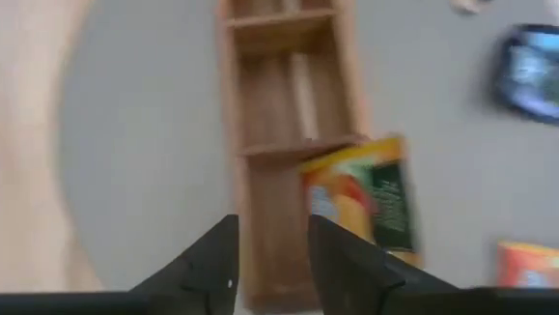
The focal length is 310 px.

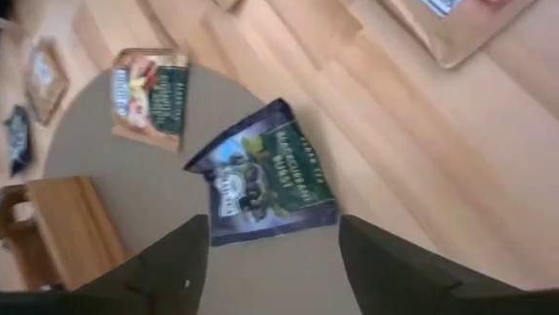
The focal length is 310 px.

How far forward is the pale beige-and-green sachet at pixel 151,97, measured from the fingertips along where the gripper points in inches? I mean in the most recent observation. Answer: approximately 4.8 inches
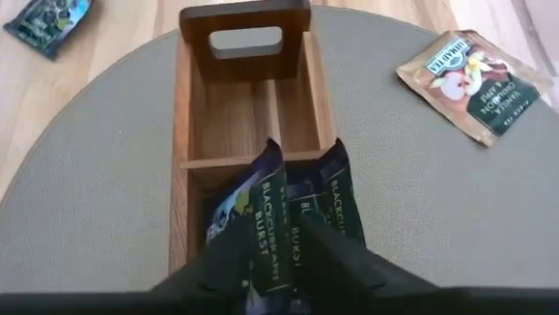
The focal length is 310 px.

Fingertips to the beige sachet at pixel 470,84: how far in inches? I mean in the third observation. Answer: approximately 7.4 inches
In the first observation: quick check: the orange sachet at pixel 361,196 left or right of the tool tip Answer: right
